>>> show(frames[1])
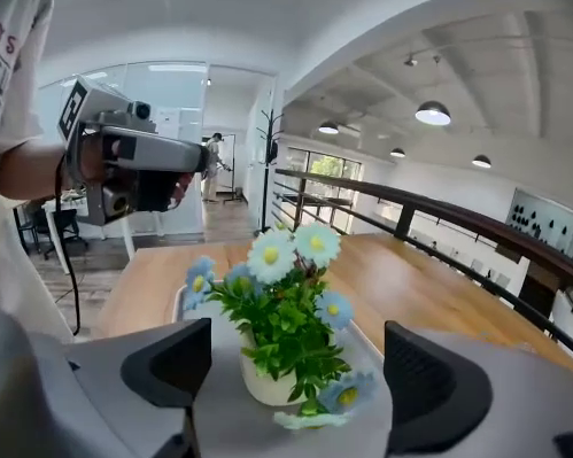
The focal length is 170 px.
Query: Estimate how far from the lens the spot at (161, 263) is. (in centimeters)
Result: 36.6
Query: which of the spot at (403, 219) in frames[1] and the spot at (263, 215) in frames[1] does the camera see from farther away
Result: spot at (263, 215) in frames[1]
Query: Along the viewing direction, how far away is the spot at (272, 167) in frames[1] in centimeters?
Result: 229.4
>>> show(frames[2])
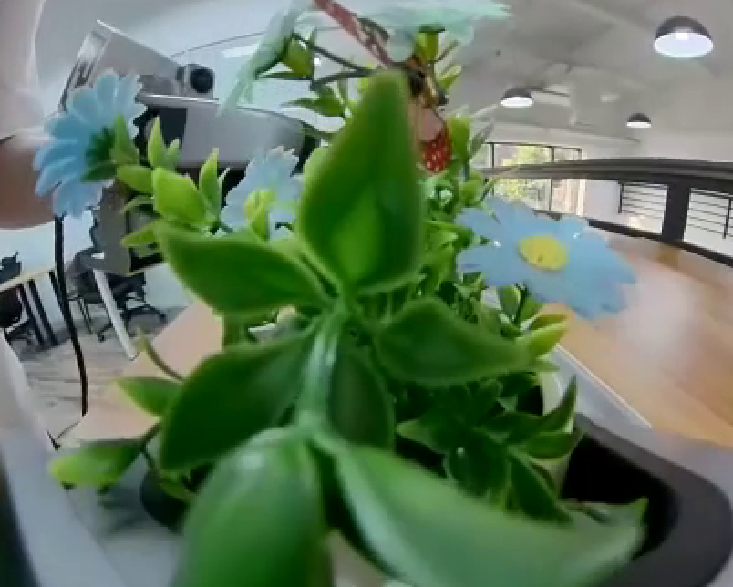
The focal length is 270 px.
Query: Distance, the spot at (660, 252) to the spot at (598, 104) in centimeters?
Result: 574.6
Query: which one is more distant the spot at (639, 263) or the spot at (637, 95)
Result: spot at (637, 95)
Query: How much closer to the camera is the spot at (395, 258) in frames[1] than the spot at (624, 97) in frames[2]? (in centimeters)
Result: 254.1
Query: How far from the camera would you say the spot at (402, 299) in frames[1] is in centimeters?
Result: 33.4
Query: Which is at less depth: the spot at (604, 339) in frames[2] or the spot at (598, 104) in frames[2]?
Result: spot at (604, 339) in frames[2]
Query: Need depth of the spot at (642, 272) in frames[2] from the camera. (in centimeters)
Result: 31.7
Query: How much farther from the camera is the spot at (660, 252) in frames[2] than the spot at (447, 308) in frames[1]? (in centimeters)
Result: 9.4
